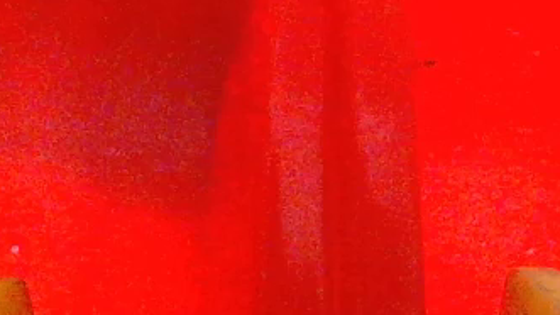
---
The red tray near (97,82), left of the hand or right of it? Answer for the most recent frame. It's left for the red tray near (97,82).
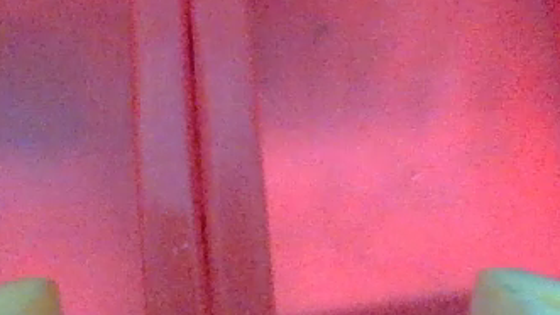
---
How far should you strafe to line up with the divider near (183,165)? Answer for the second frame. About 0.014 m to the left.
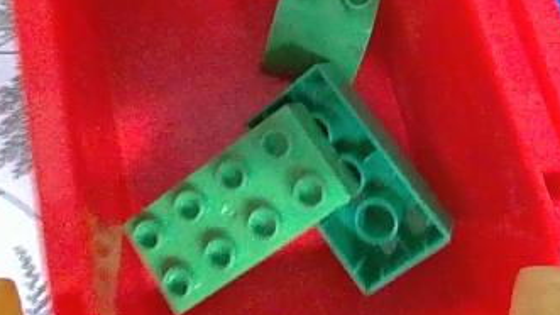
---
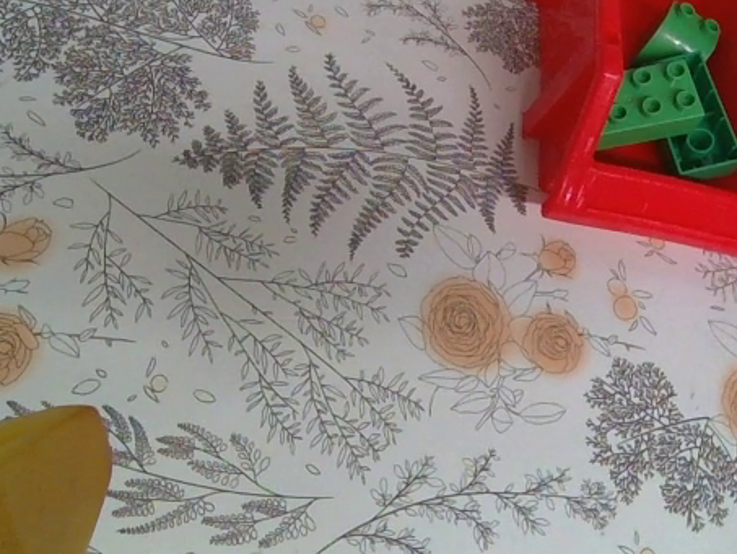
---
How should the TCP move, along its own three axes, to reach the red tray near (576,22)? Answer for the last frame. Should be 0.078 m to the right, 0.016 m up and 0.244 m forward.
